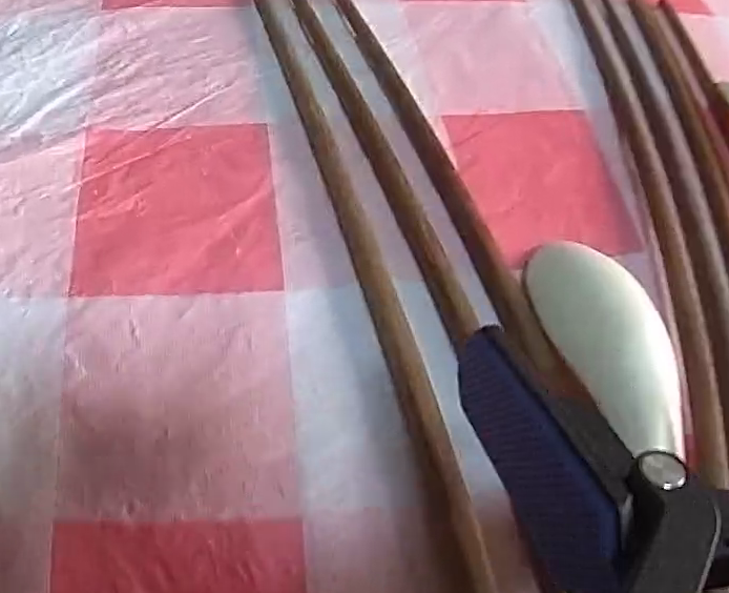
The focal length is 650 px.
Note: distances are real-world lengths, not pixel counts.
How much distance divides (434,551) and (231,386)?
6.4 centimetres

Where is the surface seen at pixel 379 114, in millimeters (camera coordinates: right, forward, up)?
(6, 202, 57)

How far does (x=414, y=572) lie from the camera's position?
14.3cm

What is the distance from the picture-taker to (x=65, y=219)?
166 millimetres

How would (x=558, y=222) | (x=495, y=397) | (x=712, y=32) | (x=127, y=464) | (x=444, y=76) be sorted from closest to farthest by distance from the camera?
(x=495, y=397)
(x=127, y=464)
(x=558, y=222)
(x=444, y=76)
(x=712, y=32)

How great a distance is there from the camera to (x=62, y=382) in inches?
5.76

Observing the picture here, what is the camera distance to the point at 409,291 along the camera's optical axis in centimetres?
17.5

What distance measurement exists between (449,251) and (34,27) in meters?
0.164

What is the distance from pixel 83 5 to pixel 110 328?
13.2 centimetres

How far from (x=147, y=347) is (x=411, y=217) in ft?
0.261

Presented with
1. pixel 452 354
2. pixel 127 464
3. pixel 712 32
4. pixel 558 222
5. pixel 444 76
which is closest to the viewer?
pixel 127 464

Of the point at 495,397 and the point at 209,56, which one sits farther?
the point at 209,56

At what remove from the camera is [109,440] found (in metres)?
0.143

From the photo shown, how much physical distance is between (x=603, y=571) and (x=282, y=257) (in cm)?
12.0

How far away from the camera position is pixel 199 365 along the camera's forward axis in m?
0.156

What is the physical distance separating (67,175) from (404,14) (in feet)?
0.449

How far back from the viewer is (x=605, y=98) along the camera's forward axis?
0.223 meters

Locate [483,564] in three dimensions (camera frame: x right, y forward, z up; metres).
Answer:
(0.031, 0.145, -0.064)

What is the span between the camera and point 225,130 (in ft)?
0.621

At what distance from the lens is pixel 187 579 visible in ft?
0.436

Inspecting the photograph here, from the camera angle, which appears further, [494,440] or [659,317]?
[659,317]

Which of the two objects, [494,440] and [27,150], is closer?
[494,440]

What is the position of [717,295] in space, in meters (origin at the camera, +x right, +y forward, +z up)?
(0.115, 0.189, -0.006)
